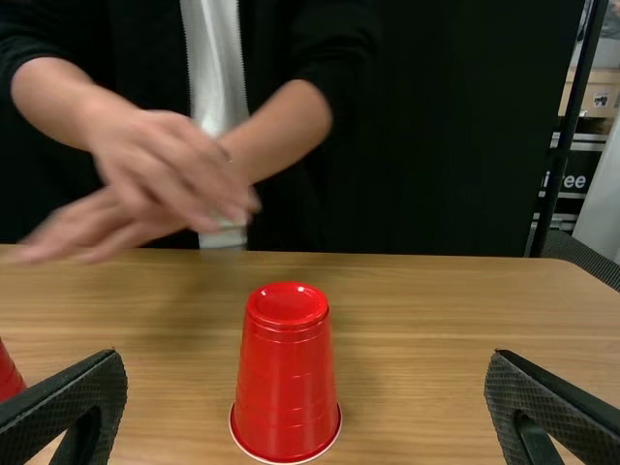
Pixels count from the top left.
Let me know the depth of the point at (616, 113). Use centimetres. Digits only.
196.1
Depth reading at the point at (121, 431) in centimetres? Digits only.
30.5
Quick one: the point at (502, 244) nearer the lens than the point at (143, 294)? Return a boolean.
false
From this vantage point, how far off is the point at (465, 23) in centimetres? Digits only.
78.5
How far is the point at (391, 359) from me, looking through this camera in centimetres? Digits only.
39.7
How far away from the viewer does the point at (351, 150) sit in centimetres? Digits only.
87.3
